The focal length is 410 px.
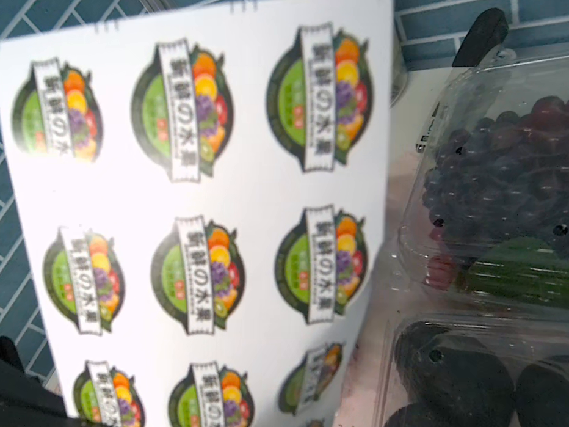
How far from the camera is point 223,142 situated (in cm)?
8.0

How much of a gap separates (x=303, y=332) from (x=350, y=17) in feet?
0.18

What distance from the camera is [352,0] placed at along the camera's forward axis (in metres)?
0.08

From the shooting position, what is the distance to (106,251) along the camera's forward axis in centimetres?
8.1

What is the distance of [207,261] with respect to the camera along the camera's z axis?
0.08 metres

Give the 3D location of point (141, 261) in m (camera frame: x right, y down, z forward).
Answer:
(-0.030, 0.009, 0.082)

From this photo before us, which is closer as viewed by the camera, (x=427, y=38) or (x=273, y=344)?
(x=273, y=344)

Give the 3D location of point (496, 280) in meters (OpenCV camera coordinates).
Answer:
(0.143, 0.045, 0.302)

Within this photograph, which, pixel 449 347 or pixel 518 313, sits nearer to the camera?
pixel 449 347

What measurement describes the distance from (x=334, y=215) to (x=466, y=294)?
0.27 metres

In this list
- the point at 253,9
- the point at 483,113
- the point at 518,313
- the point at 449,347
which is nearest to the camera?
the point at 253,9

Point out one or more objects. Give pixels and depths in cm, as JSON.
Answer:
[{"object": "dark grape punnet", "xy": [524, 187], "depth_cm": 31.9}, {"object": "sticker sheet", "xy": [209, 206], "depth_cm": 8.1}]

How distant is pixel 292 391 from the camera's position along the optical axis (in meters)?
0.09

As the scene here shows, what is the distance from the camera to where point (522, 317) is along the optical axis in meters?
0.29

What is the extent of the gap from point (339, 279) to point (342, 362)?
0.02 m

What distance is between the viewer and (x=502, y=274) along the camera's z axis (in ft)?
0.98

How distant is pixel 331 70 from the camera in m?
0.08

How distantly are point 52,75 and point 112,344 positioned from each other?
5.2 centimetres
